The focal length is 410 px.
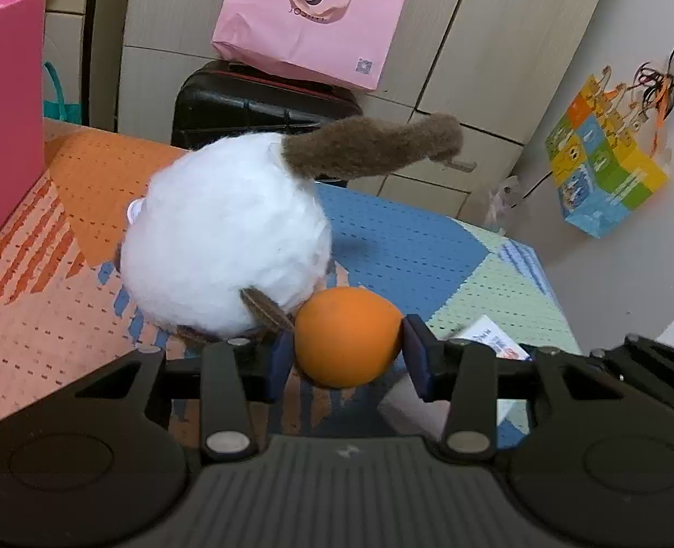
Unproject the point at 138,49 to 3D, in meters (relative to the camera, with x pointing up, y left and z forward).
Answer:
(0.477, 0.441, 0.721)

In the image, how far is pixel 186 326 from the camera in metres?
0.134

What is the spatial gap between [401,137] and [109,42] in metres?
0.944

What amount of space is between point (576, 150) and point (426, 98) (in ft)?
1.227

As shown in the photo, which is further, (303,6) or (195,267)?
(303,6)

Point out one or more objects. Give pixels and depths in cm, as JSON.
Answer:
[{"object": "white plush toy", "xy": [231, 241], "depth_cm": 12.3}, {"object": "small orange ball", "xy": [349, 337], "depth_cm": 14.2}, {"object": "patterned mat", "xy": [39, 301], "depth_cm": 14.5}, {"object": "colourful bag", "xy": [605, 164], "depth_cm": 57.1}, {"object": "black suitcase", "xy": [259, 104], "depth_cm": 64.8}, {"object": "pink bag", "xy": [314, 5], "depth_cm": 60.6}]

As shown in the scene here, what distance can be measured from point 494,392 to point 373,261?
16.0 centimetres

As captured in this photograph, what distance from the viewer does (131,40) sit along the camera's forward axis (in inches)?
27.69

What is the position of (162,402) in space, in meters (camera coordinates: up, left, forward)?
(-0.030, 0.040, 0.085)

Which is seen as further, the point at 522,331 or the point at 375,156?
the point at 522,331

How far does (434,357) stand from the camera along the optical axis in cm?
11.3

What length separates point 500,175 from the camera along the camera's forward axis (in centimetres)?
104.8

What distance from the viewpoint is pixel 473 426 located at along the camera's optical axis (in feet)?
0.219

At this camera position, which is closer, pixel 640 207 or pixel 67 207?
pixel 67 207

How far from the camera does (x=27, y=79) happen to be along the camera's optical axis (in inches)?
5.58

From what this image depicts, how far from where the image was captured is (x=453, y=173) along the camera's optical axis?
103.6 cm

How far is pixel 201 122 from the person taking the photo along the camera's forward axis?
0.653 m

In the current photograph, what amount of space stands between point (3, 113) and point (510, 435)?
285mm
